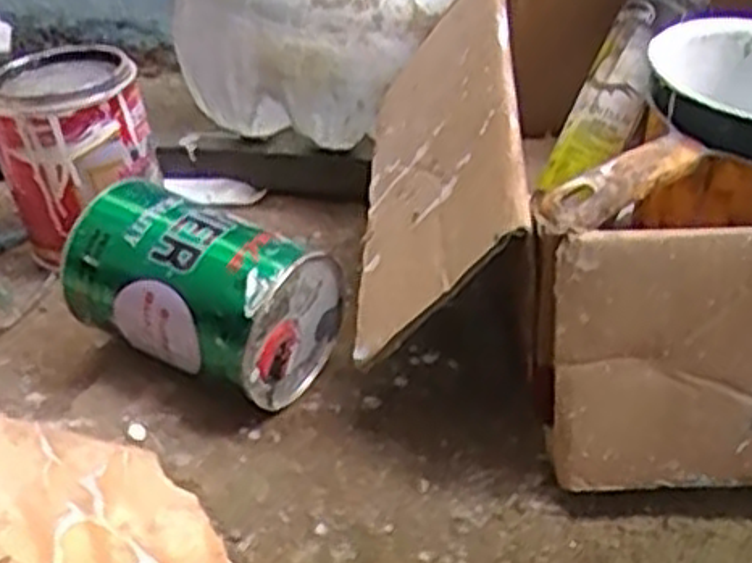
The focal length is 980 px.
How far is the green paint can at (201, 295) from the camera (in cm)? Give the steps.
Endpoints: (69, 230), (331, 353)
Real span ≈ 18.0 cm
Span in pixels = sqrt((331 - 69)^2 + (353 - 230)^2) = 289 px
Depth = focal length * real span / span in pixels = 980 * 18.0 / 289 = 61.0 cm
